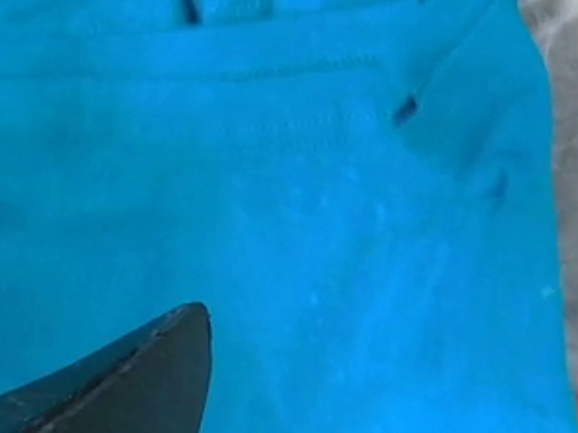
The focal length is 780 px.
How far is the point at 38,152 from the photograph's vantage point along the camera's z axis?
27.4 centimetres

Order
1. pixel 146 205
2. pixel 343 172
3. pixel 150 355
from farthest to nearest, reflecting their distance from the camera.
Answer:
1. pixel 146 205
2. pixel 343 172
3. pixel 150 355

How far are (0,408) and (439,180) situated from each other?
0.143 meters

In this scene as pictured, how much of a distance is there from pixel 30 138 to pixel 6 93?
0.016 metres

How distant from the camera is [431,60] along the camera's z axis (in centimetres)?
20.8

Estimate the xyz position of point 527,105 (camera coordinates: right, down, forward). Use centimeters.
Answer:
(6.5, -3.0, 20.3)

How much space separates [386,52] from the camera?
21.2 centimetres

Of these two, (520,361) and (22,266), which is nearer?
(520,361)

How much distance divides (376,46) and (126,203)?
10.0 cm

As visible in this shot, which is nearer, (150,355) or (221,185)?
(150,355)

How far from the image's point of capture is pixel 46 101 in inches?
10.41

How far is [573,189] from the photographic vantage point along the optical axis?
0.217 meters

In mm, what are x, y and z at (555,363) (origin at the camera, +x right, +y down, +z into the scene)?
(81, 45, 226)

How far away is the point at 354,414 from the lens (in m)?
0.257

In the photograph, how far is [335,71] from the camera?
0.220 meters

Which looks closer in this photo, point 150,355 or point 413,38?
point 150,355

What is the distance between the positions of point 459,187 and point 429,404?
0.075 m

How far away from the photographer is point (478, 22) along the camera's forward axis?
7.88 inches

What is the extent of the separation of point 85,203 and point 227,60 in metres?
0.075

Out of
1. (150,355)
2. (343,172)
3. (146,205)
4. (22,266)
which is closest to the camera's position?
(150,355)

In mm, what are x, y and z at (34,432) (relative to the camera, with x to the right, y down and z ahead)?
(-28, 24, 92)

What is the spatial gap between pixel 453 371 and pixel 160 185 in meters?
0.109

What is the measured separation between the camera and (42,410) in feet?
0.322
